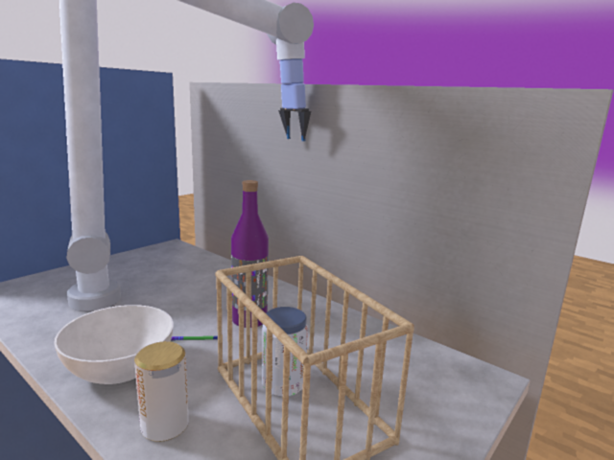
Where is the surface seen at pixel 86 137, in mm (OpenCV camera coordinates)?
(-436, -183, 853)

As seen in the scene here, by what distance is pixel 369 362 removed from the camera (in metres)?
0.80

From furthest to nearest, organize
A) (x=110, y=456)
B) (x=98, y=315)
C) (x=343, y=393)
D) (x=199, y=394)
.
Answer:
(x=98, y=315) > (x=199, y=394) > (x=110, y=456) > (x=343, y=393)

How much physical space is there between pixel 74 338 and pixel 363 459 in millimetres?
522

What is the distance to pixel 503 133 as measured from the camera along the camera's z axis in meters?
0.79

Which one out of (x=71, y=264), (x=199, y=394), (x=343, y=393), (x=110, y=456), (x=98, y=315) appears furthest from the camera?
(x=71, y=264)

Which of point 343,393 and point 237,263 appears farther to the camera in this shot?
point 237,263

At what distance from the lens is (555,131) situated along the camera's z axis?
2.414 ft

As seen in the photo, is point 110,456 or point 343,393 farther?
point 110,456

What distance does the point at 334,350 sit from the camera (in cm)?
49.0

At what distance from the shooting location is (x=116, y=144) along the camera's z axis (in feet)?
3.93

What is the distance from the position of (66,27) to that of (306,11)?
0.48 metres

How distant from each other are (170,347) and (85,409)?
0.18m

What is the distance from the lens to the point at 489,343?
0.89 metres

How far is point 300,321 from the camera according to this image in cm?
67.0

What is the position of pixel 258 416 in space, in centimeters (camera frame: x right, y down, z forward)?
(-7.1, 27.4, 63.2)

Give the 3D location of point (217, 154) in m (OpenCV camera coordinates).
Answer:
(-0.278, -0.233, 1.334)

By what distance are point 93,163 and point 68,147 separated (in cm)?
5.4

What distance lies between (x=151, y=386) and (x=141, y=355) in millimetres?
44

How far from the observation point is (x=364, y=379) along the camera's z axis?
74.5 cm

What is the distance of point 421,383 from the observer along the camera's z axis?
742 mm

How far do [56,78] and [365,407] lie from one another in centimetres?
102.8
